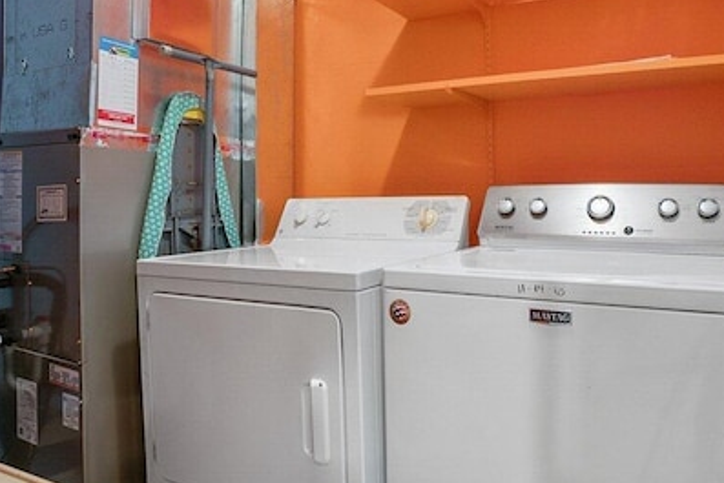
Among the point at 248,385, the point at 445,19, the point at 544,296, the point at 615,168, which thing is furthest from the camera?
the point at 445,19

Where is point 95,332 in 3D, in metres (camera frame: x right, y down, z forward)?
(-0.76, 0.26, 1.80)

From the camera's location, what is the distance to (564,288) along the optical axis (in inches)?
44.6

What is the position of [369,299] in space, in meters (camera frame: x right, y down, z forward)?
(0.02, 0.13, 1.35)

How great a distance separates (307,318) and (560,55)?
1242 mm

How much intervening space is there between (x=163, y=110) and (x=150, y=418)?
0.95m

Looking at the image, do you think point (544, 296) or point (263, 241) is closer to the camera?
point (544, 296)

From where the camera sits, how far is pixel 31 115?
6.45 feet

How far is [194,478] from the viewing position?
5.35 ft

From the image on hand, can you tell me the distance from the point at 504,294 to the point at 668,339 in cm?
33

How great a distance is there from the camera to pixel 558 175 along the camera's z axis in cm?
193

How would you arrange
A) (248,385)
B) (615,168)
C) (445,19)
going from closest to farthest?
(248,385)
(615,168)
(445,19)

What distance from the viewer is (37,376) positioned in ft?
6.28

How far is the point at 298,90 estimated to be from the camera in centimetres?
253

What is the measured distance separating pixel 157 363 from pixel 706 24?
1863 millimetres

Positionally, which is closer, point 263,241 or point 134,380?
point 134,380

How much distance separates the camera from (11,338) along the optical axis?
2.00m

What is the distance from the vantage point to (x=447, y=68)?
7.09 ft

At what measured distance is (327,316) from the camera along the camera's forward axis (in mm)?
1360

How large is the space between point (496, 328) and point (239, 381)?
0.67m

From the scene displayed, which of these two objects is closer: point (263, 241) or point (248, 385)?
point (248, 385)

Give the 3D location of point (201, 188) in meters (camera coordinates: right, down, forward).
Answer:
(-0.54, -0.18, 2.11)

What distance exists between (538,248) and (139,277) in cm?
114
